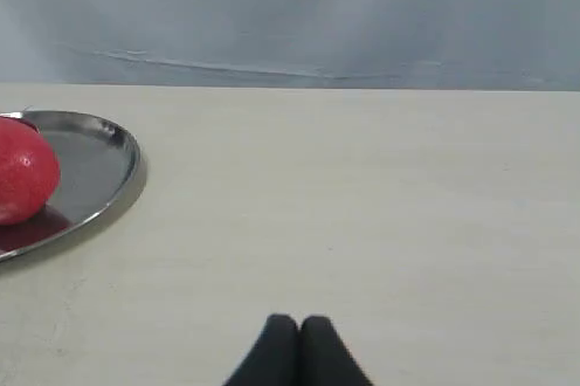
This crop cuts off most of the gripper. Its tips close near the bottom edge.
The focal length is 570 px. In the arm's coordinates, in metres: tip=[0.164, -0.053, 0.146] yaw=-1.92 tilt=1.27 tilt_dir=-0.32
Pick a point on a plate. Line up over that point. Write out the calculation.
Plate: at (101, 195)
Spot straight below the gripper: below the image
Gap right in the image ≈ -0.168 m
Gap up in the image ≈ 0.322 m
Image right, in the arm's axes = (cos(yaw), sin(yaw)) = (cos(-1.92), sin(-1.92)) = (-0.342, -0.940)
Image up, in the arm's axes = (-sin(yaw), cos(yaw)) = (0.940, -0.342)
Move = gap right * image right + gap up * image up = -0.168 * (-0.342, -0.940) + 0.322 * (0.940, -0.342) = (0.360, 0.048) m
Goal = tip + move = (0.164, -0.053) + (0.360, 0.048) = (0.524, -0.005) m
Length of the move = sqrt(0.360^2 + 0.048^2) = 0.363 m
Already lined up (within 0.02 m)? 0.363 >= 0.02, so no
